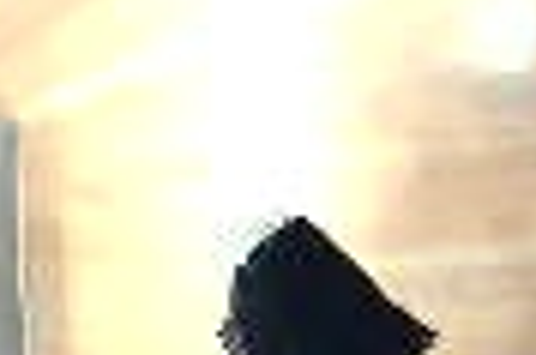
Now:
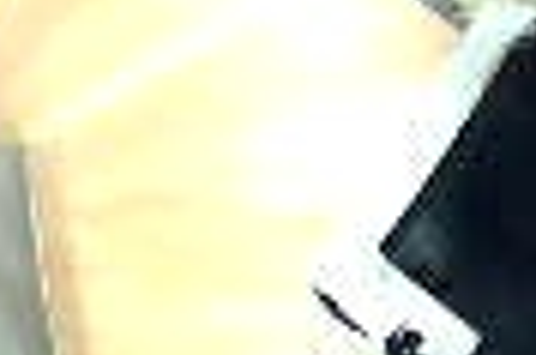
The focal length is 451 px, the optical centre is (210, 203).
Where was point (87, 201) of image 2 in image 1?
[89, 174]
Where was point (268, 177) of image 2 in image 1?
[314, 133]
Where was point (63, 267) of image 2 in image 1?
[45, 250]
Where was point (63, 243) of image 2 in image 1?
[49, 224]
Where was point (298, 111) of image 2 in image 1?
[349, 73]
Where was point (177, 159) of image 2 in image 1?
[210, 123]
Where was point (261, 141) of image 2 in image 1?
[309, 101]
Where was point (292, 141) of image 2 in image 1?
[341, 100]
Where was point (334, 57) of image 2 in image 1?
[386, 27]
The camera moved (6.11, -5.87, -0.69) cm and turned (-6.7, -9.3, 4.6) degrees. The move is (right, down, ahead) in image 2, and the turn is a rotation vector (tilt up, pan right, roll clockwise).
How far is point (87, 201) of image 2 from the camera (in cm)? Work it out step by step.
Same point in image 1: (89, 174)
Lens distortion: small
Corrected for the turn = (89, 174) rotated by (6.7, 9.3, -4.6) degrees = (160, 129)
Parallax in x = 160 − 87 = 73 px
Pixels from centre = 160 − 210 = -50 px
Depth = (focal length × move right − pixels from centre × move ahead) ÷ parallax = (451 × 6.11 − (-50) × (-0.69)) ÷ 73 = (2755.61 − 34.5) ÷ 73 = 2721.11 ÷ 73 = 37.3 cm
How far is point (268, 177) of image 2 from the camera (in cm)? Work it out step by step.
Same point in image 1: (314, 133)
Lens distortion: small
Corrected for the turn = (314, 133) rotated by (6.7, 9.3, -4.6) degrees = (390, 60)
Parallax in x = 390 − 268 = 122 px
Pixels from centre = 390 − 210 = 180 px
Depth = (focal length × move right − pixels from centre × move ahead) ÷ parallax = (451 × 6.11 − 180 × (-0.69)) ÷ 122 = (2755.61 − (-124.2)) ÷ 122 = 2879.81 ÷ 122 = 23.6 cm
